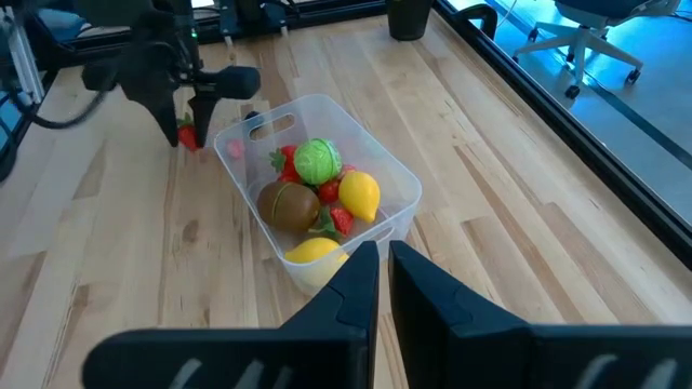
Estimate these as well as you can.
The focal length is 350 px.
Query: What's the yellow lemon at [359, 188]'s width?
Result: I'd say 4.1 cm.
